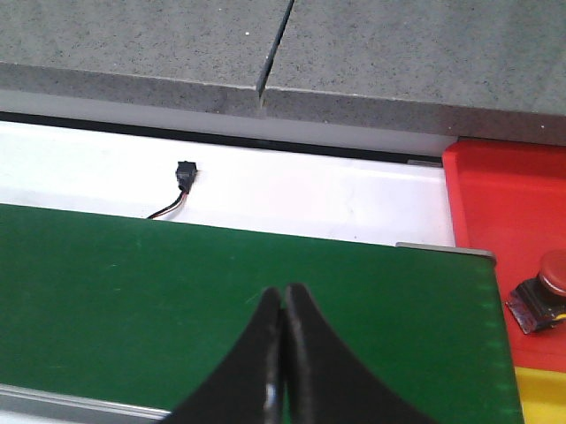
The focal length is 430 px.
Need depth of the spot at pixel (467, 347) from the camera. (Unit: m) Tell me briefly. Looks like 0.304 metres.
Need depth of the spot at pixel (346, 380) from the camera. (Unit: m) Tell me briefly. Looks like 0.071 metres.
Need depth of the spot at pixel (156, 44) from the camera. (Unit: m) Tell me briefly. Looks like 0.520 metres.
Need depth of the spot at pixel (376, 397) from the camera. (Unit: m) Tell me briefly. Looks like 0.066 metres.
Need depth of the spot at pixel (302, 86) from the camera. (Unit: m) Tell me briefly. Looks like 0.466 metres.
Need depth of the spot at pixel (92, 359) from the camera. (Unit: m) Tell me briefly. Looks like 0.300 metres.
